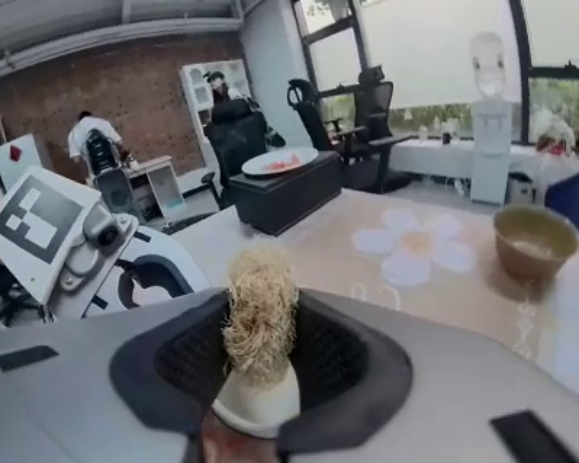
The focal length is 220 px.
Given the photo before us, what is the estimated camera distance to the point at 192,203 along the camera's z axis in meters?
2.776

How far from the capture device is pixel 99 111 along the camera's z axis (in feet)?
6.224

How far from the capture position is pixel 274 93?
291.2 centimetres

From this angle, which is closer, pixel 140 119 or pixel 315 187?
pixel 315 187

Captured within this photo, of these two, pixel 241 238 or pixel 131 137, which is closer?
pixel 241 238

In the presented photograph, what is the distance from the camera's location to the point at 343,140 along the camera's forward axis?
1.643 meters

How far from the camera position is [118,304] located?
0.141m

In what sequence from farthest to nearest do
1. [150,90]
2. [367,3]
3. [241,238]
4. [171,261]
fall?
[150,90] > [367,3] > [241,238] > [171,261]

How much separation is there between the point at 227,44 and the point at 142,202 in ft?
9.356

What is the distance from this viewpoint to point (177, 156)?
279.1 centimetres

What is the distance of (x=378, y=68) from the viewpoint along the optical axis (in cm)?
171.8

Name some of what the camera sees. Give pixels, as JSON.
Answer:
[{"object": "windows", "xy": [462, 23]}]

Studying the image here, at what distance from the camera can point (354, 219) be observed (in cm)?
38.7

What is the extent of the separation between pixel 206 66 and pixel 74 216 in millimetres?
3441

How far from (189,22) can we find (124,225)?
3.502m

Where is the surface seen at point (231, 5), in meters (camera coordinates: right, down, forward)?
(-0.834, -3.431, 2.158)

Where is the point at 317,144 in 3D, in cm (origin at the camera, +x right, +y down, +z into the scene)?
(17.6, -52.2, 125.6)

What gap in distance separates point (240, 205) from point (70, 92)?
324.4 centimetres
